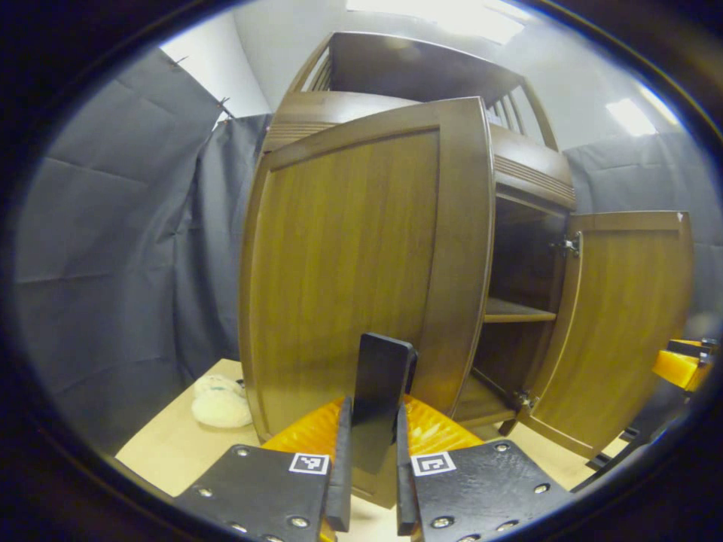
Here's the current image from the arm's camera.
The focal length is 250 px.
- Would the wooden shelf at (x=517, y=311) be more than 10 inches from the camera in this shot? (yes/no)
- yes
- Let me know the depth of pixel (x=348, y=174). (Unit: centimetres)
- around 18.7 centimetres
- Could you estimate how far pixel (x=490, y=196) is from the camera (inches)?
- around 4.9 inches
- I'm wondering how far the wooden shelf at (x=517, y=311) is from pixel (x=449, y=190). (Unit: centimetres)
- around 35.8 centimetres
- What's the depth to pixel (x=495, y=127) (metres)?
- around 0.288 metres
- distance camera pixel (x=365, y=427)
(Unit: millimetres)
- around 117 millimetres
